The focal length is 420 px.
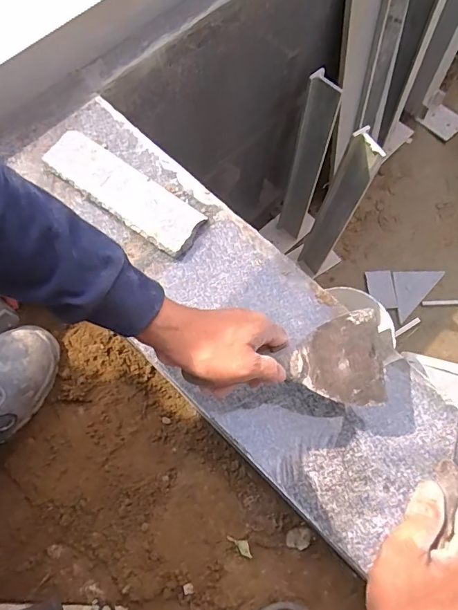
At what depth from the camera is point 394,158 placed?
6.319 ft

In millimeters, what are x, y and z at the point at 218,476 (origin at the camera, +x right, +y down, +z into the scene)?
(-13, 224, 554)

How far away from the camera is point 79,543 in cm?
54.8

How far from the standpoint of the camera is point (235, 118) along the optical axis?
1030mm

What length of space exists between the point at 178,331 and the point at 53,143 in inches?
16.79

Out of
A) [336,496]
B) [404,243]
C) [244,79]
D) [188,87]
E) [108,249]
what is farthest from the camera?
[404,243]

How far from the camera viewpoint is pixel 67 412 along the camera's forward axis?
59.5 cm

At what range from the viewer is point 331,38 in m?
1.113

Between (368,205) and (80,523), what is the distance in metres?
1.654

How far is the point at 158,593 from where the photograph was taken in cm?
52.6

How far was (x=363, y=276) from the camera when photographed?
1735 mm

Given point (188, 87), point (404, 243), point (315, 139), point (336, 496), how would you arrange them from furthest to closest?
point (404, 243) > point (315, 139) > point (188, 87) > point (336, 496)

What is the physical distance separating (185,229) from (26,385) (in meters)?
0.291

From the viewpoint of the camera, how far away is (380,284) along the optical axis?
1.708 meters

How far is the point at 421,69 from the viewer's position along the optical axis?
158.4 cm

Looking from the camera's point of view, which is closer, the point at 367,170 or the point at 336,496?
the point at 336,496

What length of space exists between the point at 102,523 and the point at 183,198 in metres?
0.446

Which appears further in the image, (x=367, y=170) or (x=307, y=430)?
(x=367, y=170)

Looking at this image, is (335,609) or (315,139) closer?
(335,609)

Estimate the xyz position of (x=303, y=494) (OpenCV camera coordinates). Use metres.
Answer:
(0.082, 0.209, 0.466)

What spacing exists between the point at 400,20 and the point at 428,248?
914 mm

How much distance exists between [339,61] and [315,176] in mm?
349

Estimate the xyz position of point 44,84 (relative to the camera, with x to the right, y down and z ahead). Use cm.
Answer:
(-27.8, -33.3, 63.8)
